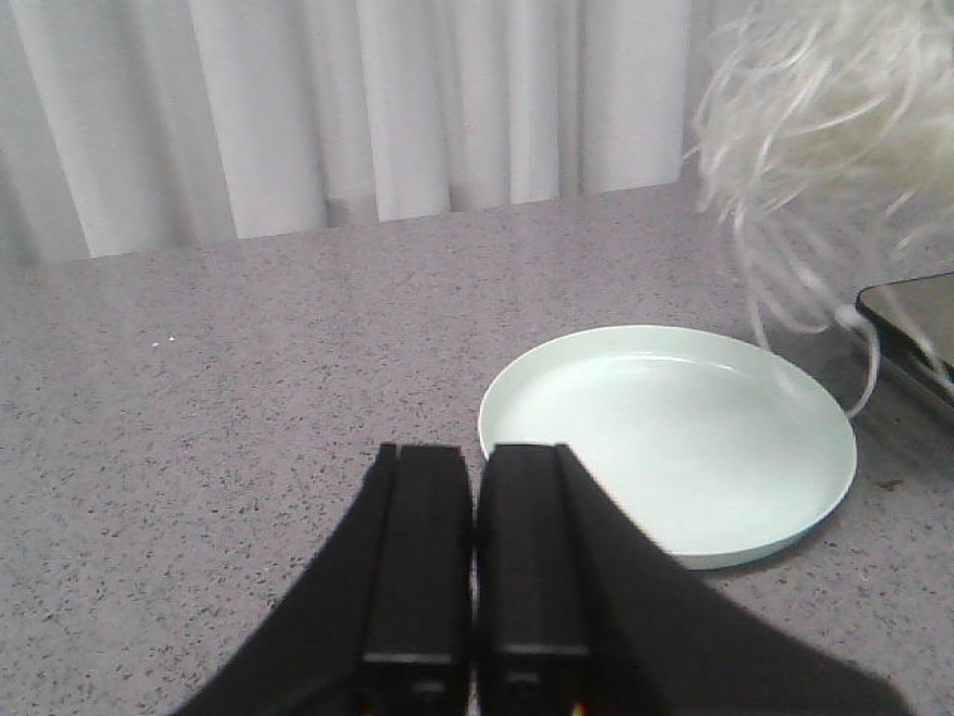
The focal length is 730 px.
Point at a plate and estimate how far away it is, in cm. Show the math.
Location: (671, 449)
Edges: (530, 351), (829, 514)
Apparent size = sqrt((829 - 530)**2 + (514 - 351)**2) = 341 px
True size ~ 18.2 cm
Depth = focal length * true size / apparent size = 730 * 18.2 / 341 = 39.0 cm
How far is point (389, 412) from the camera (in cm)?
42.9
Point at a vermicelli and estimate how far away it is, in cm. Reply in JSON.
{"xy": [813, 121], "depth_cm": 26.7}
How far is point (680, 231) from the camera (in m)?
0.625
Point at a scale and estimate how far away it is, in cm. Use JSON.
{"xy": [913, 319], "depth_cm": 40.4}
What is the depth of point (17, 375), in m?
0.496
